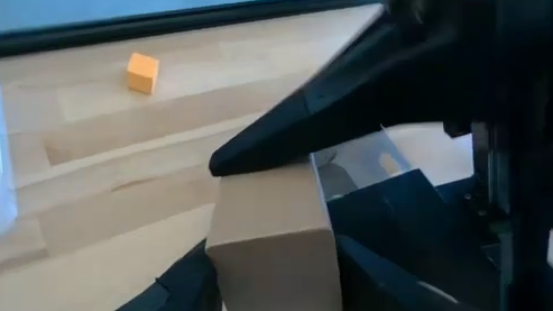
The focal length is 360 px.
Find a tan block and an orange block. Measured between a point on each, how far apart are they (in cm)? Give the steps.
Tan block: pixel (270, 238), depth ≈ 9.4 cm
Orange block: pixel (143, 66), depth ≈ 42.5 cm
Gap across the image ≈ 20.1 cm
Depth gap = 42.5 - 9.4 = 33.1 cm
Straight-line distance = √(gap across the image² + depth gap²) = √(20.1² + 33.1²) = 38.7 cm
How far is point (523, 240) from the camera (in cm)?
11.7
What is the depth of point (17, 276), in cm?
33.4
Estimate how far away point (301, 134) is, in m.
0.119
